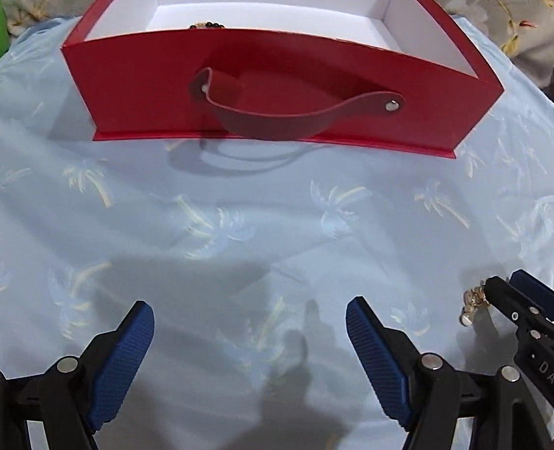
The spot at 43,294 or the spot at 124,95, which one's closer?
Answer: The spot at 43,294 is closer.
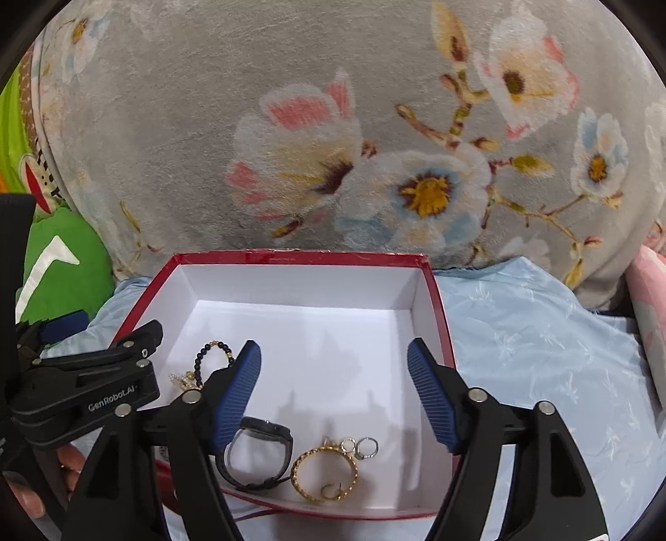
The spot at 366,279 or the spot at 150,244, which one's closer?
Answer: The spot at 366,279 is closer.
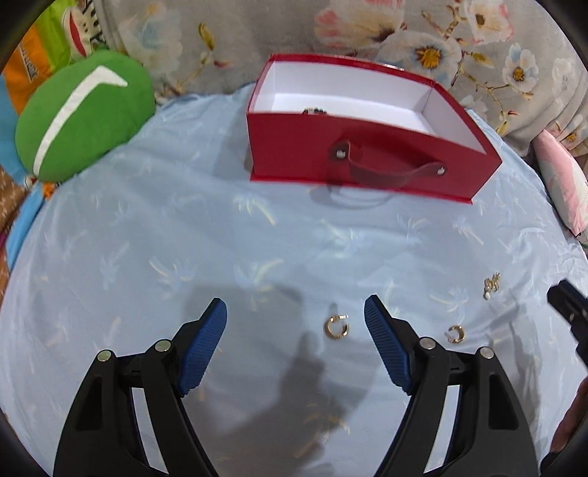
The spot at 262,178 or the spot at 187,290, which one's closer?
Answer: The spot at 187,290 is closer.
